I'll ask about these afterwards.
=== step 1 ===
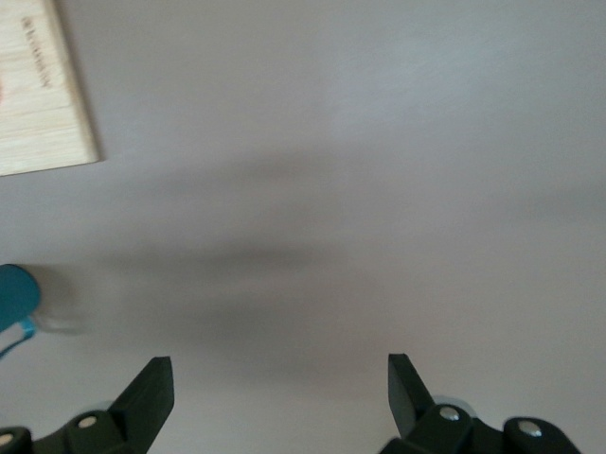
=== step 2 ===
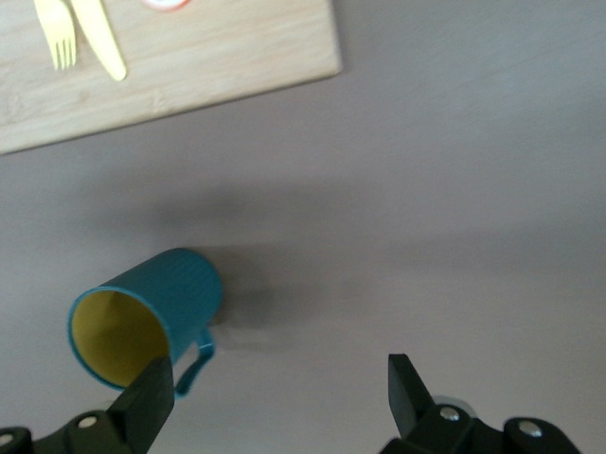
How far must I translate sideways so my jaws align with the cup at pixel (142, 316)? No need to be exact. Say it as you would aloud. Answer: left thirteen centimetres
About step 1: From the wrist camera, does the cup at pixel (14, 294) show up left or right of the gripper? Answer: left
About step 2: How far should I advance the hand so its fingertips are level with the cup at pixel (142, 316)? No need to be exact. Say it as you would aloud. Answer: fifteen centimetres
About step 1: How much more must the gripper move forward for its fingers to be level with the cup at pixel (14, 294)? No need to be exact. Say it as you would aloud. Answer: twenty-eight centimetres
